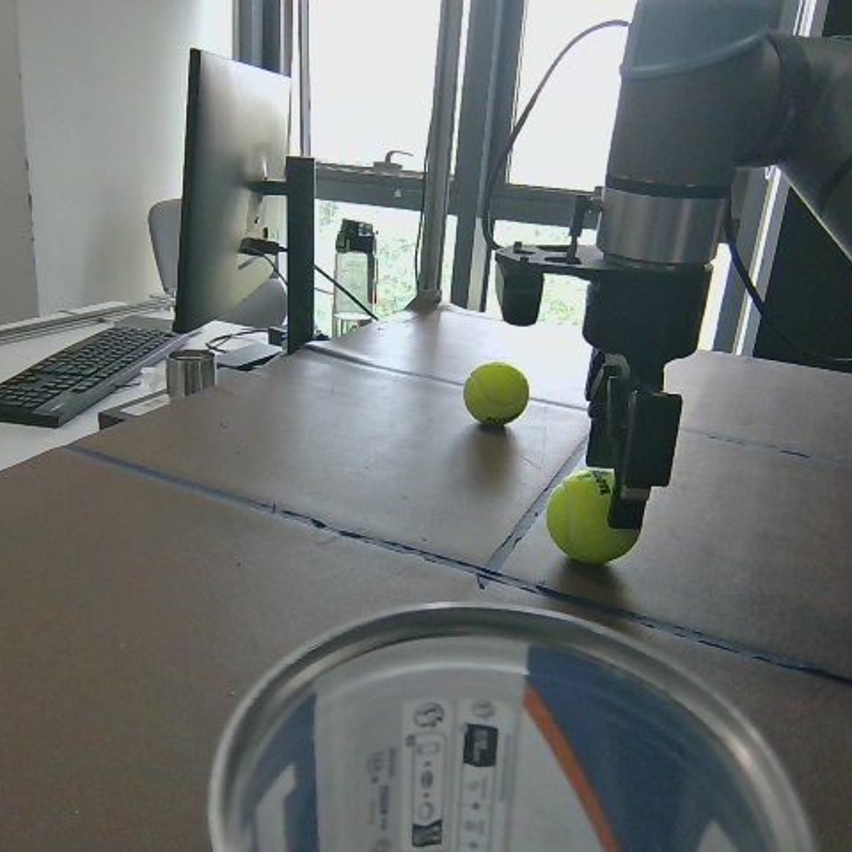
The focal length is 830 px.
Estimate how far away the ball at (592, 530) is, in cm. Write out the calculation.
Actual size ~ 6.4 cm
Edge pixels: (570, 476), (606, 561)
Size in the image = sqrt((606 - 570)**2 + (561 - 476)**2) = 92 px
Depth = focal length * actual size / size in the image = 830 * 6.4 / 92 = 57.7 cm
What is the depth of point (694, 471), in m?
0.779
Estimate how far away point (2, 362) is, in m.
1.263
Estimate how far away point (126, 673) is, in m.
0.449
